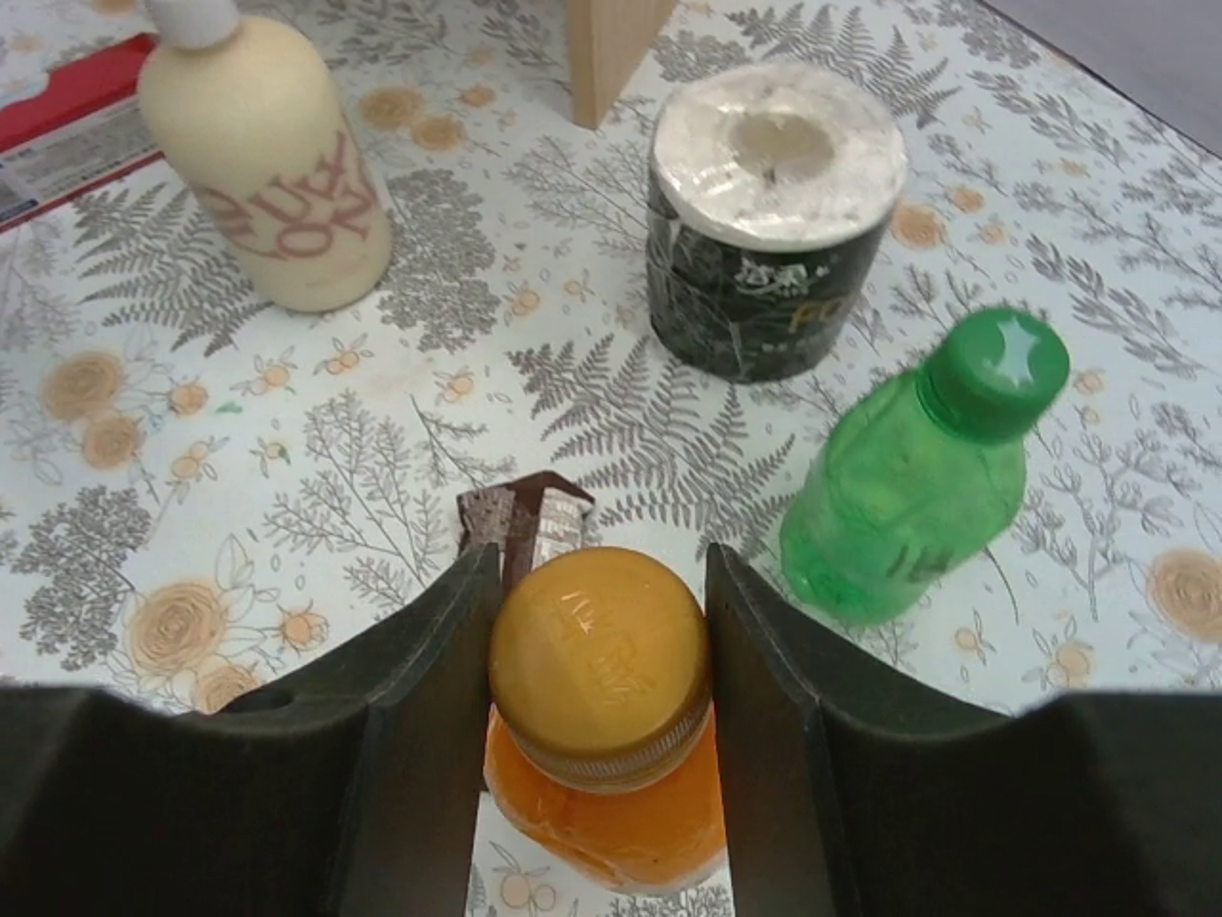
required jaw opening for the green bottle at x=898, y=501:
0.058 m
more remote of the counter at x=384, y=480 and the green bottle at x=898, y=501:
the counter
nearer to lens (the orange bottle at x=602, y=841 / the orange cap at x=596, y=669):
the orange cap
